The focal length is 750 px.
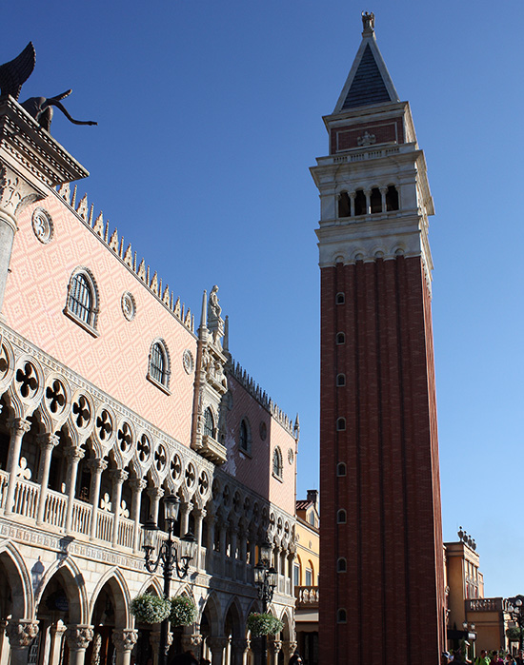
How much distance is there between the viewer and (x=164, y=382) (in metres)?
21.1

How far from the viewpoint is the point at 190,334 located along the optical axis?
23.2 metres

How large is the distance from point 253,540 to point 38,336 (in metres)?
14.5

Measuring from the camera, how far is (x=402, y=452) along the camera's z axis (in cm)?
2672

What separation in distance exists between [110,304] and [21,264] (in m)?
3.65

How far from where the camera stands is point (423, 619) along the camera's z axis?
2436cm

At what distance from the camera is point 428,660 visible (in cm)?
2380

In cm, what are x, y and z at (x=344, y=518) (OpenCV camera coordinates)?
(294, 662, 2662)

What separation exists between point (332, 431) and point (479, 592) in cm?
2464

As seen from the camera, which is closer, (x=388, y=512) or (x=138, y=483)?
(x=138, y=483)

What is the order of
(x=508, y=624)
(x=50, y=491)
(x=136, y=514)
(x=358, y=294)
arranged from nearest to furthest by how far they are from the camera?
1. (x=50, y=491)
2. (x=136, y=514)
3. (x=358, y=294)
4. (x=508, y=624)

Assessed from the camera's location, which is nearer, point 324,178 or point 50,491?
point 50,491

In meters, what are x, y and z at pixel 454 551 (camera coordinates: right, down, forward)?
(10.33, 11.74, 40.03)

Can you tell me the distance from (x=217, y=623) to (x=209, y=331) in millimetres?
9112

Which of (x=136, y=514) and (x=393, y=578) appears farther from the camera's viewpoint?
(x=393, y=578)

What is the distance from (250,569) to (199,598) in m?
5.10

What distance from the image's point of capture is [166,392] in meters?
20.9

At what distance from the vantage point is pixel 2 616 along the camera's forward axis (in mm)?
16281

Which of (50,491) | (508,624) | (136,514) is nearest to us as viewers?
(50,491)

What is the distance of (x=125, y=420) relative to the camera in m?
18.3

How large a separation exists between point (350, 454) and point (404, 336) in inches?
197

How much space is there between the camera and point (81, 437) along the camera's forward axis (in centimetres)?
1619

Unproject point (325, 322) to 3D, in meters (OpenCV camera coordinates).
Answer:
(2.53, -0.38, 29.86)
